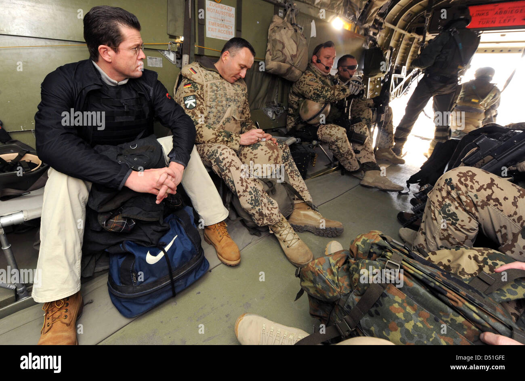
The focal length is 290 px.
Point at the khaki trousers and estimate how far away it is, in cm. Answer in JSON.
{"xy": [73, 223], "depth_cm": 94.4}
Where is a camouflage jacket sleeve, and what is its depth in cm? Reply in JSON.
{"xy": [201, 116], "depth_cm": 142.7}
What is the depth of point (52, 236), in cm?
90.6
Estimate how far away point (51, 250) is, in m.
0.904
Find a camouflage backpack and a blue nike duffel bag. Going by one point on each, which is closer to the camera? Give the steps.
Camouflage backpack: pixel (286, 48), depth ≈ 195.1 cm
Blue nike duffel bag: pixel (157, 267), depth ≈ 100.2 cm
Compare the depths: 100.2 < 195.1
Answer: blue nike duffel bag
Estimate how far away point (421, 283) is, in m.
0.749
